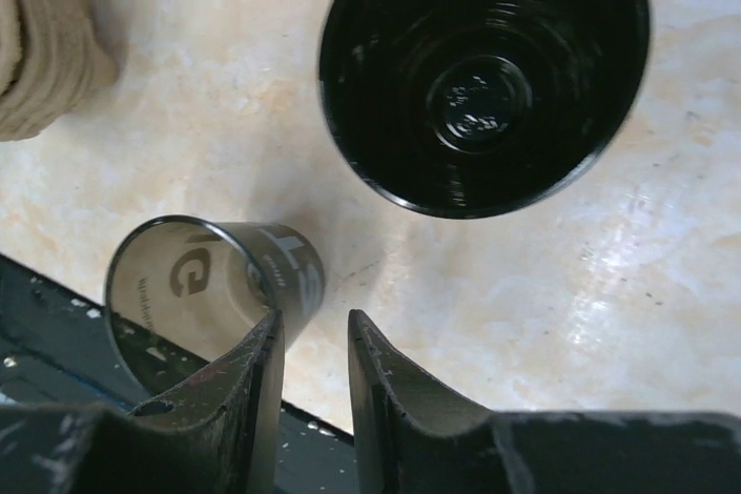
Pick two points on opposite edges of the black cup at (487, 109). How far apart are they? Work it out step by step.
True span ≈ 8.6 cm
Endpoints: (324, 109), (629, 109)
Span in the image = 629 − 324 = 305 px
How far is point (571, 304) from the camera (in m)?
0.225
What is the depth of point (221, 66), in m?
0.270
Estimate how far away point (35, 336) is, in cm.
36.3
